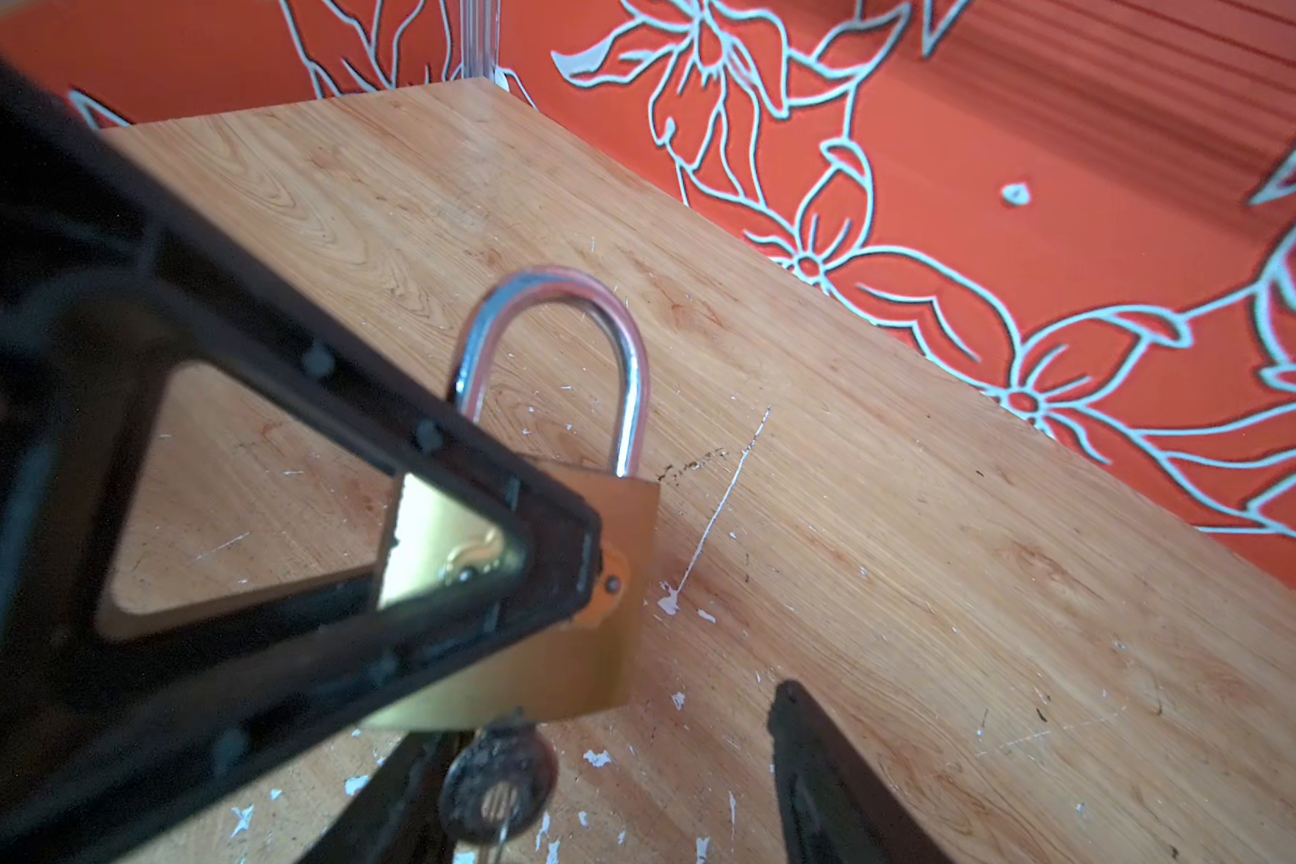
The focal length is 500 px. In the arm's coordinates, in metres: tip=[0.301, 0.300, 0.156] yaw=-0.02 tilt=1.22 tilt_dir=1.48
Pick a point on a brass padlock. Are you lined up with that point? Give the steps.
Brass padlock: pixel (591, 610)
Spot straight below the gripper: (617, 707)
Gap right in the image ≈ -0.008 m
Gap up in the image ≈ 0.009 m
Image right, in the arm's axes = (cos(yaw), sin(yaw)) = (cos(-0.02), sin(-0.02)) = (1.000, -0.020)
Image up, in the arm's axes = (-sin(yaw), cos(yaw)) = (0.020, 1.000)
Move = gap right · image right + gap up · image up = -0.008 · (1.000, -0.020) + 0.009 · (0.020, 1.000) = (-0.008, 0.009) m
Goal = tip + move = (0.301, 0.300) + (-0.008, 0.009) = (0.293, 0.309) m
Distance to move = √((-0.008)² + 0.009²) = 0.012 m
Lined up (within 0.02 m)? 0.012 < 0.02, so yes
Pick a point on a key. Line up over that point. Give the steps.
Key: pixel (497, 787)
Spot straight below the gripper: (617, 707)
Gap right in the image ≈ -0.021 m
Gap up in the image ≈ -0.012 m
Image right, in the arm's axes = (cos(yaw), sin(yaw)) = (cos(-0.02), sin(-0.02)) = (1.000, -0.020)
Image up, in the arm's axes = (-sin(yaw), cos(yaw)) = (0.020, 1.000)
Move = gap right · image right + gap up · image up = -0.021 · (1.000, -0.020) + (-0.012) · (0.020, 1.000) = (-0.021, -0.012) m
Goal = tip + move = (0.301, 0.300) + (-0.021, -0.012) = (0.280, 0.288) m
Distance to move = √((-0.021)² + (-0.012)²) = 0.024 m
Lined up before the move (within 0.02 m)? 0.024 ≥ 0.02, so no
